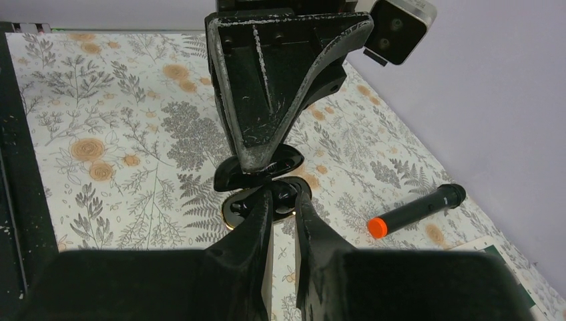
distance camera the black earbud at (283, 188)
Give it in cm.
14.9cm

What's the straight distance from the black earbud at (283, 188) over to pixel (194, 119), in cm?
37.9cm

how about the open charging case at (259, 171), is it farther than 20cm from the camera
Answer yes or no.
no

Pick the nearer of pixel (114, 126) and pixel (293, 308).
pixel (293, 308)

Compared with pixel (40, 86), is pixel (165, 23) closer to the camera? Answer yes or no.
no

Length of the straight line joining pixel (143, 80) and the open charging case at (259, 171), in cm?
44.2cm

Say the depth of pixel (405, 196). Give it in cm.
55.7cm

